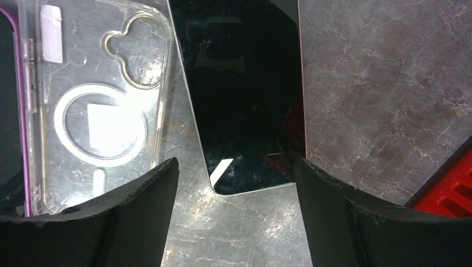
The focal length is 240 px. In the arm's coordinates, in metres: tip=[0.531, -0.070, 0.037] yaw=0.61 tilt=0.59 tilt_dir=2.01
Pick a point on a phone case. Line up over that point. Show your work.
Phone case: pixel (99, 43)
Where the gripper would land: (234, 154)
Error right in the picture ≈ -0.077 m
Error up in the picture ≈ 0.072 m
Picture right, in the arm's axes = (cos(yaw), sin(yaw)) = (cos(0.61), sin(0.61)) = (0.820, 0.573)
Picture up, in the arm's axes = (-sin(yaw), cos(yaw)) = (-0.573, 0.820)
Move = error right × picture right + error up × picture up = -0.077 × (0.820, 0.573) + 0.072 × (-0.573, 0.820) = (-0.104, 0.015) m
Target = tip + move = (0.531, -0.070) + (-0.104, 0.015) = (0.427, -0.055) m
Distance to move = √((-0.104)² + 0.015²) = 0.105 m
Already lined up (within 0.02 m)? 0.105 ≥ 0.02, so no
